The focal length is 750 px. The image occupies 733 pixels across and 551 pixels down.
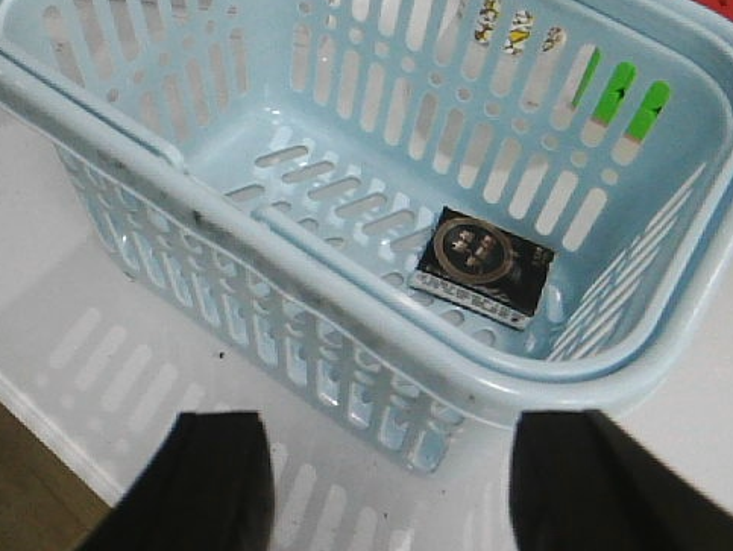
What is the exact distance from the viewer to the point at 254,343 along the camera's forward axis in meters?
0.385

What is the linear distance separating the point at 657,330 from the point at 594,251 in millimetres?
199

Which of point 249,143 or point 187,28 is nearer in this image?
point 187,28

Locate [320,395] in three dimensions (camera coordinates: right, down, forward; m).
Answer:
(-0.023, 0.062, 0.386)

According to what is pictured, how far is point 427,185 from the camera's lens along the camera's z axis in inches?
19.25

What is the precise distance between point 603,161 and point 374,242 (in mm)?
146

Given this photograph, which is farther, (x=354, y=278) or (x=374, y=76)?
(x=374, y=76)

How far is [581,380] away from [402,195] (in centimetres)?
27.8

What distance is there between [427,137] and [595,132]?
0.109 m

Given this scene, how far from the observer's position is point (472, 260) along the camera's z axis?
17.13 inches

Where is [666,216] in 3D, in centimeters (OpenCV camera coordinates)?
(13.6, -2.7, 33.7)

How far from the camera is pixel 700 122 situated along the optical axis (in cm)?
34.5

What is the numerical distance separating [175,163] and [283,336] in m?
0.112

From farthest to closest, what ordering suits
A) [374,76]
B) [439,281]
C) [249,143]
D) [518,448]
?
1. [249,143]
2. [374,76]
3. [439,281]
4. [518,448]

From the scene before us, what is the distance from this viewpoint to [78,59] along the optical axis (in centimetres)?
36.1

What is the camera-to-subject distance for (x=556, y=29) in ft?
1.224

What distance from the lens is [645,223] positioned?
14.88 inches

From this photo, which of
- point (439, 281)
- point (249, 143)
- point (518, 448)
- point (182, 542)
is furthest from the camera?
point (249, 143)

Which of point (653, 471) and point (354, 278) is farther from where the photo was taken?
point (354, 278)

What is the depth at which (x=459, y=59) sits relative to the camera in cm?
41.0

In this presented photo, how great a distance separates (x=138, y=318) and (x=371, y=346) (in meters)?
0.232

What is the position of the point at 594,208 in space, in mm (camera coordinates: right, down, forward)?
(136, -40, 447)

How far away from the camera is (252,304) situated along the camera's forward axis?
13.37 inches
